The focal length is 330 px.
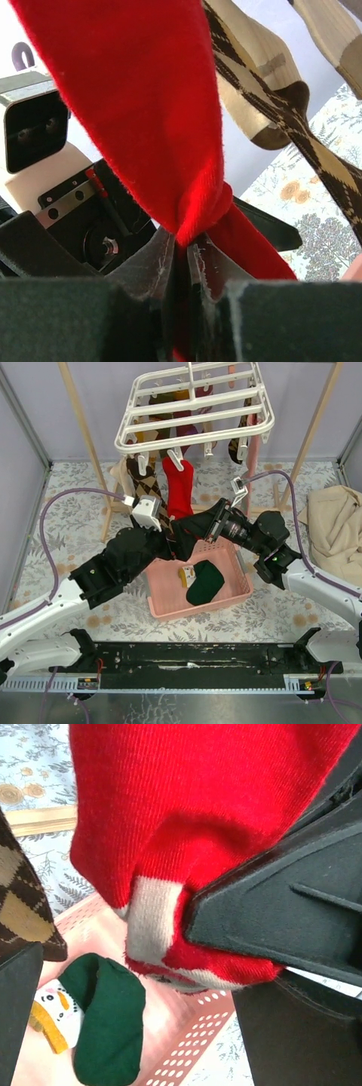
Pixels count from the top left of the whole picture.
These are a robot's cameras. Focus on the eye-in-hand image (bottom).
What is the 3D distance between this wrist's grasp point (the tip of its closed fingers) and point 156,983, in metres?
0.30

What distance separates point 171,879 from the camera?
0.274ft

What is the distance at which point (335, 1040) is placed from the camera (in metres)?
0.07

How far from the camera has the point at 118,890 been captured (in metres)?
0.08

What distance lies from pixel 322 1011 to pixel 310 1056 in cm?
1.3

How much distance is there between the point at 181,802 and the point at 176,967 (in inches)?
1.80

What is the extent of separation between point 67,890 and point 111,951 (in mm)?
104

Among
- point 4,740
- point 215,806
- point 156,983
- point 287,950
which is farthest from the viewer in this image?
point 4,740

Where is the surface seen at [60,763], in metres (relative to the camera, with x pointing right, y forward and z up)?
(-0.202, 0.519, 0.236)

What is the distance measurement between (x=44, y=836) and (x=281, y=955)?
0.43 meters

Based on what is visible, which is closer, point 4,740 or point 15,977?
point 15,977

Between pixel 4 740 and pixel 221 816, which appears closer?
pixel 221 816

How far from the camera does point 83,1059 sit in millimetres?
341

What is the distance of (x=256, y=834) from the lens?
89 millimetres

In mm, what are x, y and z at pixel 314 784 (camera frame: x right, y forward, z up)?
(32, 84, 30)

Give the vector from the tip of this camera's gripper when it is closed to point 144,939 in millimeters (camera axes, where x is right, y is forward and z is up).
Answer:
(11, -58, 11)

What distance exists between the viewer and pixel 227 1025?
0.36 metres

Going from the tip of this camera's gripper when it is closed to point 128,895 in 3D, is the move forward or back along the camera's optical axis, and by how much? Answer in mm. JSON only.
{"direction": "back", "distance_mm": 62}

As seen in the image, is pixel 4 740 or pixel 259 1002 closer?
pixel 259 1002

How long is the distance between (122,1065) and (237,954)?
0.31m

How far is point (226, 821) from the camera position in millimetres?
83

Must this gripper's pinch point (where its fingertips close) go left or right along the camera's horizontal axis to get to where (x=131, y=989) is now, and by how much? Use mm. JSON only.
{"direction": "left", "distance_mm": 40}

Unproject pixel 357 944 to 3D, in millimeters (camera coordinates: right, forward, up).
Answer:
(62, 124, -14)

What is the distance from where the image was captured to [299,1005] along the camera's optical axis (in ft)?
0.29

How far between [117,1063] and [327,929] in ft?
1.04

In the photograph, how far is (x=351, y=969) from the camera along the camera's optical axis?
4.56 inches

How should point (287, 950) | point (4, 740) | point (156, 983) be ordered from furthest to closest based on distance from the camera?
point (4, 740), point (156, 983), point (287, 950)
